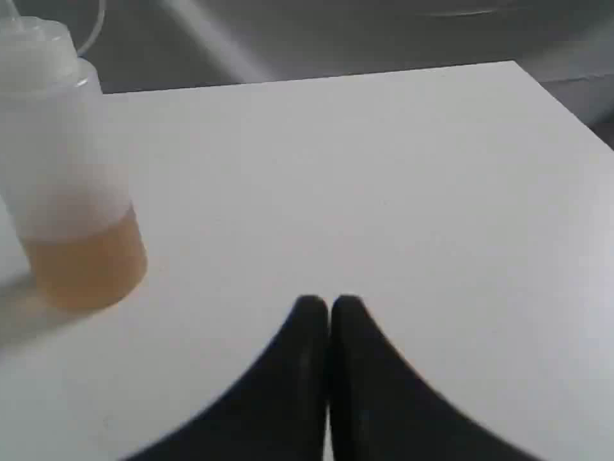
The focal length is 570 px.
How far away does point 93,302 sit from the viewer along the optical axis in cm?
33.3

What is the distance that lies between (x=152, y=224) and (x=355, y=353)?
0.340 m

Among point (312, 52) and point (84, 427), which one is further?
point (312, 52)

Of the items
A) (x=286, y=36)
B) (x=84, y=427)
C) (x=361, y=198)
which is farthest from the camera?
(x=286, y=36)

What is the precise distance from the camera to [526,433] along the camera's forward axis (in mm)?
266

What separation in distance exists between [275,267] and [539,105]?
36.1cm

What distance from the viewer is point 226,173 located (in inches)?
18.37

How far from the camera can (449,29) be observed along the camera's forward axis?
3.265 feet

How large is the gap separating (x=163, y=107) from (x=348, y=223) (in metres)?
0.268

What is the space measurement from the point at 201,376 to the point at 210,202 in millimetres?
166

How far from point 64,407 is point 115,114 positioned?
0.347 m

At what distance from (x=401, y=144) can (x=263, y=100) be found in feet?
0.537

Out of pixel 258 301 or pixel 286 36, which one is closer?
pixel 258 301

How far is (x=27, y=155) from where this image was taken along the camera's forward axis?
0.915 ft

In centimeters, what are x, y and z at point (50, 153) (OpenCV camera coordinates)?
(-12.4, -3.7, 28.2)

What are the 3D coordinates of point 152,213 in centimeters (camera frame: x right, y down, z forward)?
(-11.2, -1.2, 41.8)

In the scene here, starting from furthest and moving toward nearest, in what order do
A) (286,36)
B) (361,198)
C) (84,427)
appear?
(286,36) → (361,198) → (84,427)

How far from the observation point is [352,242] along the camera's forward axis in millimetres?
390

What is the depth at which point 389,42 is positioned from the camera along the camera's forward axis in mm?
998

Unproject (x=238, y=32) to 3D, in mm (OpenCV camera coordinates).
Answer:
(-113, -330, 954)

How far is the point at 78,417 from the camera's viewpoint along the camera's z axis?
0.278 meters

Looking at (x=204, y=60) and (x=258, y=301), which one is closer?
(x=258, y=301)

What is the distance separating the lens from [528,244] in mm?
385
